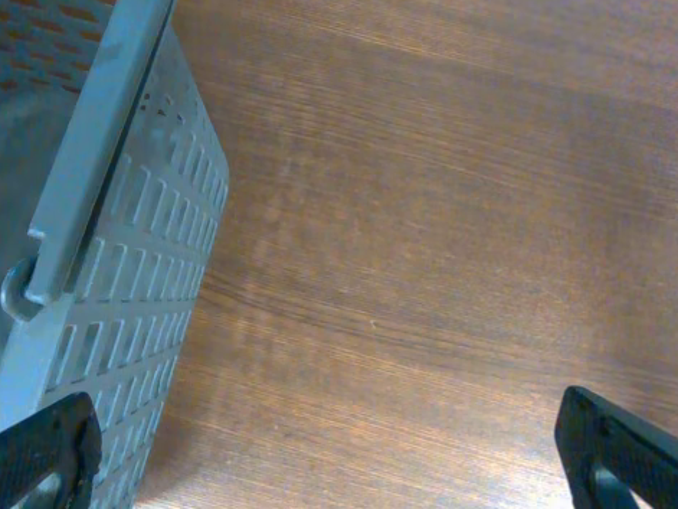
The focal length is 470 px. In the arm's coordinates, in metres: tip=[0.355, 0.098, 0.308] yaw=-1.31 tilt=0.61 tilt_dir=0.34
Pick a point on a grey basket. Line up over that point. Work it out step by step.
Grey basket: pixel (43, 136)
Where the gripper would land: (350, 344)
Gap right in the picture ≈ -0.278 m
Gap up in the picture ≈ 0.183 m
Picture right, in the arm's axes = (cos(yaw), sin(yaw)) = (cos(-1.31), sin(-1.31)) = (0.258, -0.966)
Picture up, in the arm's axes = (-sin(yaw), cos(yaw)) = (0.966, 0.258)
Move = gap right × picture right + gap up × picture up = -0.278 × (0.258, -0.966) + 0.183 × (0.966, 0.258) = (0.105, 0.316) m
Target = tip + move = (0.355, 0.098) + (0.105, 0.316) = (0.460, 0.414) m
Length of the move = √(0.105² + 0.316²) = 0.333 m
Already lined up (within 0.02 m)? 0.333 ≥ 0.02, so no
